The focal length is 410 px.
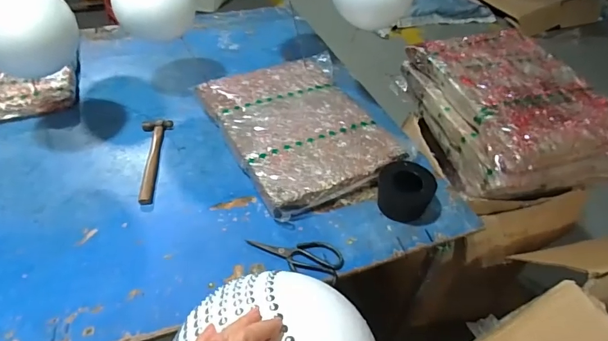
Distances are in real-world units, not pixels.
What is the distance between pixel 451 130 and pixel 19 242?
998mm

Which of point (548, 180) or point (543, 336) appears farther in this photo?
point (548, 180)

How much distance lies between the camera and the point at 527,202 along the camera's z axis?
0.995 m

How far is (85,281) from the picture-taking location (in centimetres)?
74.5

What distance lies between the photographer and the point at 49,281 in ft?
2.441

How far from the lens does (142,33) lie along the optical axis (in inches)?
40.63

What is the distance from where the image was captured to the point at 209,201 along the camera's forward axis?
90.0 centimetres

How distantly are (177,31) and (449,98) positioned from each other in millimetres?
727

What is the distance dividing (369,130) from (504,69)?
1.361ft

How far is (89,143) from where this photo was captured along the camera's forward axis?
103.0 centimetres

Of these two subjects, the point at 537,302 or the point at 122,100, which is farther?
the point at 122,100

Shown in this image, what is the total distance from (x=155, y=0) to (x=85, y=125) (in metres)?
0.372

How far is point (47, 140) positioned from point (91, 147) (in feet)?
0.395

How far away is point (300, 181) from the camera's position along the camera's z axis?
34.26 inches

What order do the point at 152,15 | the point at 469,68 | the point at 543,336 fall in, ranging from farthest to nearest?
the point at 469,68, the point at 152,15, the point at 543,336

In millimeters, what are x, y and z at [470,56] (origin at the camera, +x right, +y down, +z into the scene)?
(466, -318, 1157)

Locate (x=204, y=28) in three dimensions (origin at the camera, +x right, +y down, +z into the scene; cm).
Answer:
(-36.8, -52.4, 152.7)

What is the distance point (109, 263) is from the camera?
774mm

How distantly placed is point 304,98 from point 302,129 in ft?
0.420

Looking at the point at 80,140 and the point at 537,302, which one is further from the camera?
the point at 80,140

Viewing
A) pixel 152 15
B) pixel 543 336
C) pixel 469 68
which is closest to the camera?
pixel 543 336

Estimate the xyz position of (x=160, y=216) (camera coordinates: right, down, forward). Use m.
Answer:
(-0.299, 0.097, 0.864)

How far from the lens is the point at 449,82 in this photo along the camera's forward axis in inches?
43.28
